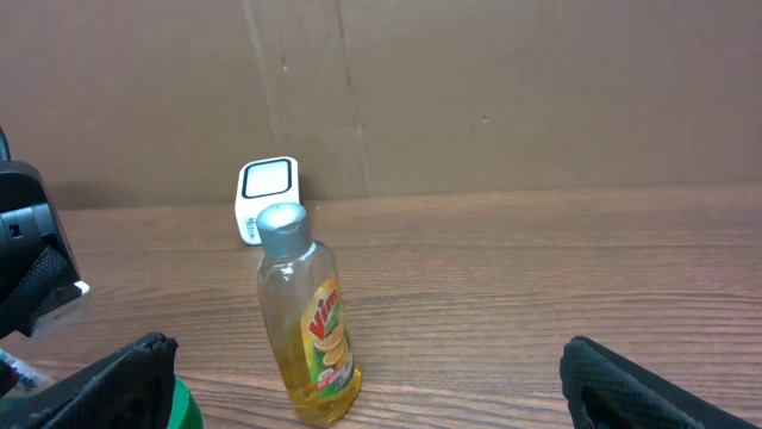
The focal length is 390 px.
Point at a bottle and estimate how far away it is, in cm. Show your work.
Position in the image: (298, 279)
Edge pixels: (265, 322), (342, 304)
Size in pixels = √((342 - 265)² + (322 - 304)²) = 79 px
True size ≈ 5.2 cm
Depth = focal length · true size / size in pixels = 390 · 5.2 / 79 = 25.7 cm
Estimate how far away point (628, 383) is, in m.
0.071
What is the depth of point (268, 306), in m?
0.246
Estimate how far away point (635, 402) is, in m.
0.069
